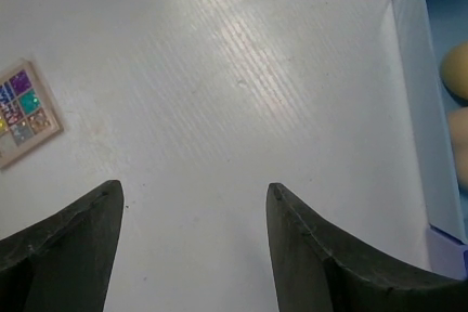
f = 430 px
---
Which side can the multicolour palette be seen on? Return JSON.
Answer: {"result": "left"}
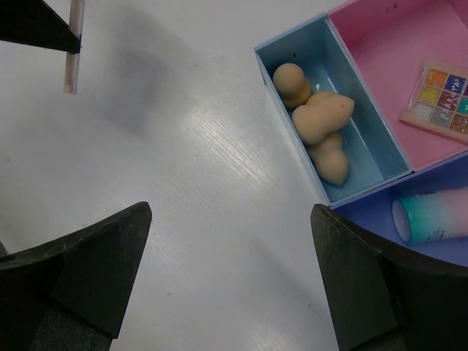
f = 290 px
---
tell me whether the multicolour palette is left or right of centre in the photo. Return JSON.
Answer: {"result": "right"}
